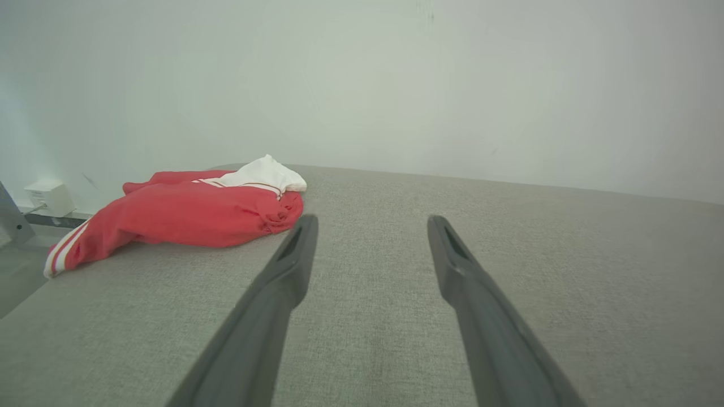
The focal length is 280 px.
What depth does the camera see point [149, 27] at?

Looks like 53.2 cm.

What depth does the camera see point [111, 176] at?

Looks like 70.5 cm.

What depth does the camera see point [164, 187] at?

Looks like 28.9 cm.

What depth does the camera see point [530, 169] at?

Looks like 62.4 cm.

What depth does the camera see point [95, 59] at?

Looks like 56.5 cm.

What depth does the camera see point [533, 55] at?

Looks like 51.3 cm.

